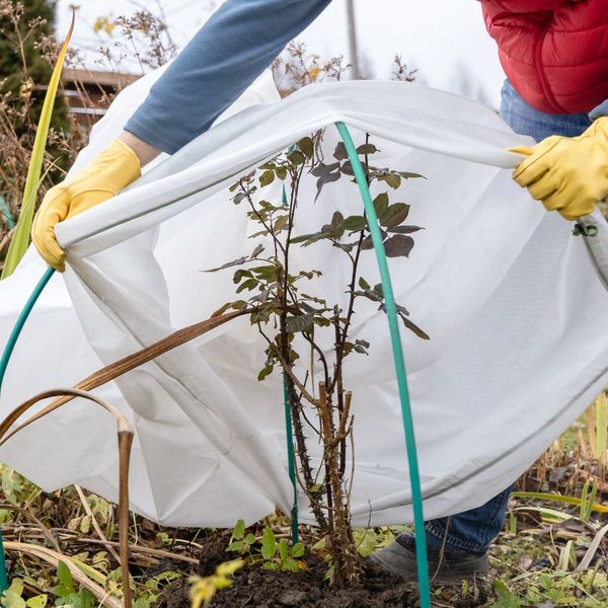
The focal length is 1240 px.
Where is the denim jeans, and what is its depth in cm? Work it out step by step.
Pixel: (494, 510)
Endpoints: (469, 550), (538, 112)
Size in pixels = √((538 − 469)² + (550 − 112)²) = 443 px
Real size ≈ 82.6 cm
Distance = focal length × real size / size in pixels = 1240 × 82.6 / 443 = 231.2 cm
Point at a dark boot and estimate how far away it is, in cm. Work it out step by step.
Pixel: (437, 562)
Endpoints: (370, 555), (487, 568)
Size in pixels = √((487 − 370)² + (568 − 555)²) = 118 px
Real size ≈ 21.9 cm
Distance = focal length × real size / size in pixels = 1240 × 21.9 / 118 = 230.1 cm
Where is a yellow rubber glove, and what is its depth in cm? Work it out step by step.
Pixel: (82, 196)
Endpoints: (35, 247), (129, 147)
Size in pixels = √((129 − 35)² + (247 − 147)²) = 137 px
Real size ≈ 21.5 cm
Distance = focal length × real size / size in pixels = 1240 × 21.5 / 137 = 194.6 cm
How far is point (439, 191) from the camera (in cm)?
213.0
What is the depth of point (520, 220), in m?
2.06
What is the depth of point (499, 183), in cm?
208.6
